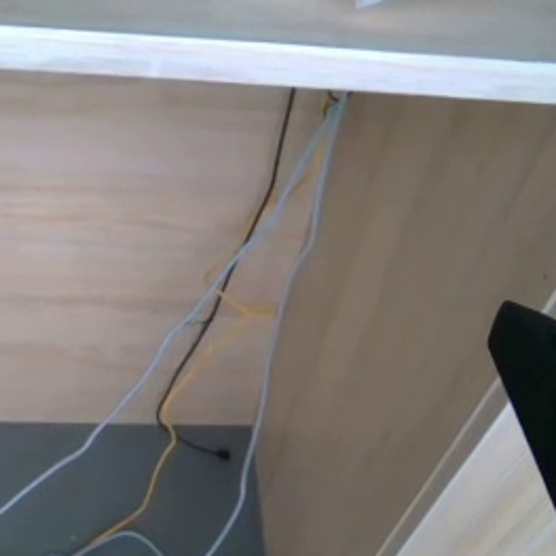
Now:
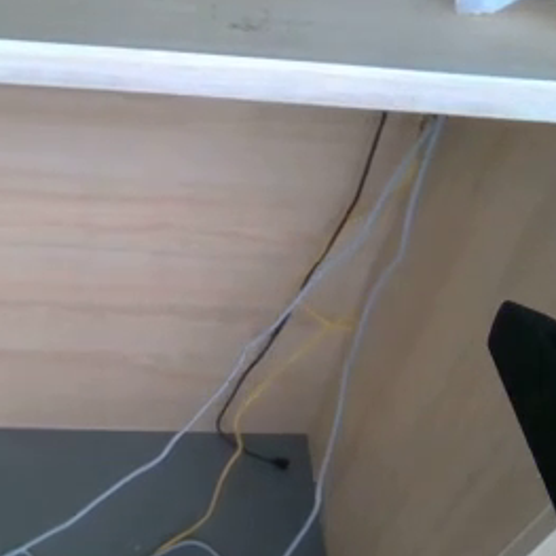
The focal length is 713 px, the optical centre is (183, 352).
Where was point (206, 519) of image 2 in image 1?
[142, 509]
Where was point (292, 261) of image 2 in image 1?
[215, 250]
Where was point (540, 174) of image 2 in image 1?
[418, 155]
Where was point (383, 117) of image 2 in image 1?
[289, 103]
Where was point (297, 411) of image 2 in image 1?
[237, 402]
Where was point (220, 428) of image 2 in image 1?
[160, 419]
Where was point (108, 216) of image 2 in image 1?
[26, 206]
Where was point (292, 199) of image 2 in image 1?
[208, 187]
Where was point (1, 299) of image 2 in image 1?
out of view
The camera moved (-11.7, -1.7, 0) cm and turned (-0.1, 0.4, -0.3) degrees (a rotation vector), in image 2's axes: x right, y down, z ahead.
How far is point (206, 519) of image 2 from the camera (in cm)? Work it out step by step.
Same point in image 1: (142, 509)
Lens distortion: small
Without the rotation = (142, 509) rotated by (0.1, -0.4, 0.3) degrees = (136, 508)
Shift in x = 136 - 206 = -70 px
Pixels from centre = 136 - 183 = -47 px
Depth = (focal length * move right - pixels from centre * move ahead) / shift = (713 * (-11.7) - (-47) * 0) / (-70) = (-8342.1 - 0) / (-70) = -8342.1 / (-70) = 119.2 cm
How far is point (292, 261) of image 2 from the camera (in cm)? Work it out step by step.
Same point in image 1: (215, 250)
Lens distortion: small
Without the rotation = (215, 250) rotated by (0.1, -0.4, 0.3) degrees = (211, 249)
Shift in x = 211 - 292 = -81 px
Pixels from centre = 211 - 183 = 28 px
Depth = (focal length * move right - pixels from centre * move ahead) / shift = (713 * (-11.7) - 28 * 0) / (-81) = (-8342.1 - 0) / (-81) = -8342.1 / (-81) = 103.0 cm
